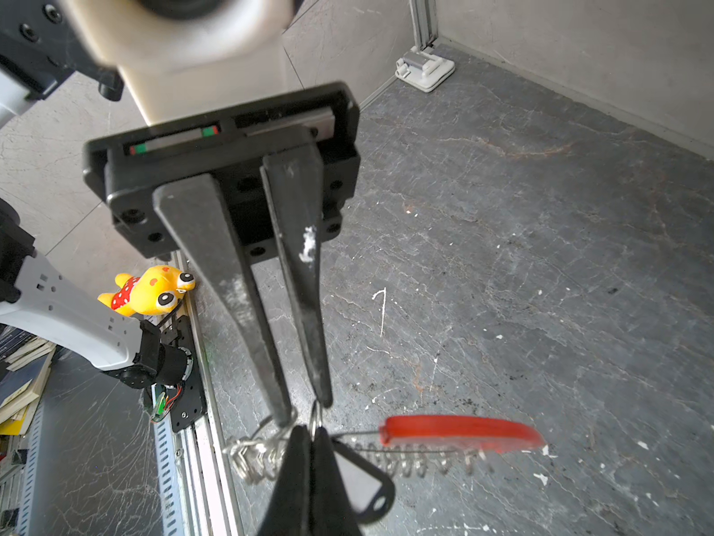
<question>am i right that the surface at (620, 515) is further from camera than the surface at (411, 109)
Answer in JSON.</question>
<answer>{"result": false}</answer>
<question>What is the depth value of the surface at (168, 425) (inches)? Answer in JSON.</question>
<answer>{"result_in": 19}</answer>
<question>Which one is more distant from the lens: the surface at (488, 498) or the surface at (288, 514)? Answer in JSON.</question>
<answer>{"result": "surface at (488, 498)"}</answer>
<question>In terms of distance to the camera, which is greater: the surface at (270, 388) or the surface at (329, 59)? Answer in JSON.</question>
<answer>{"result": "surface at (329, 59)"}</answer>
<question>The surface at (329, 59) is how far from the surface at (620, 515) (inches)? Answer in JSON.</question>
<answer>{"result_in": 29}</answer>
